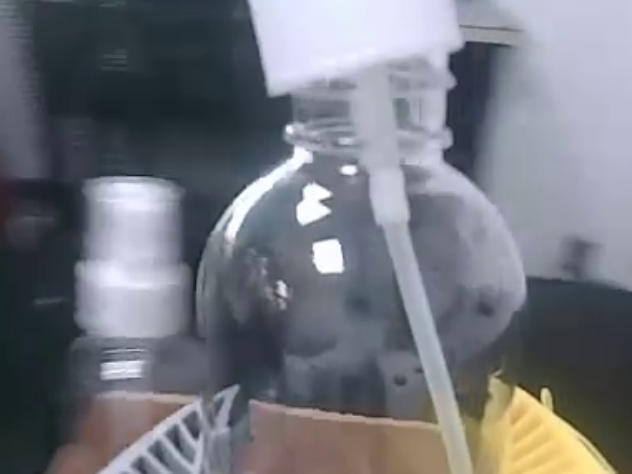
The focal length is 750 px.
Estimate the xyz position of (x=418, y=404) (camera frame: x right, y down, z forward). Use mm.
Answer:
(13, 21, 92)

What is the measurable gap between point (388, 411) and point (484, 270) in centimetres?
2.1

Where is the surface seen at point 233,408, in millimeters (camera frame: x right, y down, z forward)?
(-11, 22, 98)

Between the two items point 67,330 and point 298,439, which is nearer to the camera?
point 298,439

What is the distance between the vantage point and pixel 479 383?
9.5 centimetres

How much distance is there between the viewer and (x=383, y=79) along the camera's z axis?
8.6 centimetres

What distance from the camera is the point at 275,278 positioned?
0.093 metres

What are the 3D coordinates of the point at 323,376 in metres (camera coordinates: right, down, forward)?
(0.001, 0.017, 0.091)

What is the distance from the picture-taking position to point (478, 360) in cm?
9.4

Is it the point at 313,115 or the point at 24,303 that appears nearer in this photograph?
the point at 313,115

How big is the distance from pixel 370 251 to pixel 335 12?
27 mm

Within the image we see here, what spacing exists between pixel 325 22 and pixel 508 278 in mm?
40

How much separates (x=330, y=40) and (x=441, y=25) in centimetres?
1.3

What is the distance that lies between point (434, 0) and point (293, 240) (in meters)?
0.032

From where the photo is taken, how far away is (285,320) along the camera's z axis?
9.2cm

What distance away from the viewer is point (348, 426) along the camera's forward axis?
9.2 cm

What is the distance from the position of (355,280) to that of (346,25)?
29 millimetres

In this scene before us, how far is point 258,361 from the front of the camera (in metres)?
0.095

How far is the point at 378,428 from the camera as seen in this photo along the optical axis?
0.092 metres

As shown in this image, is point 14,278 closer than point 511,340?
No

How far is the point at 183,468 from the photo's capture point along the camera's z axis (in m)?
0.102
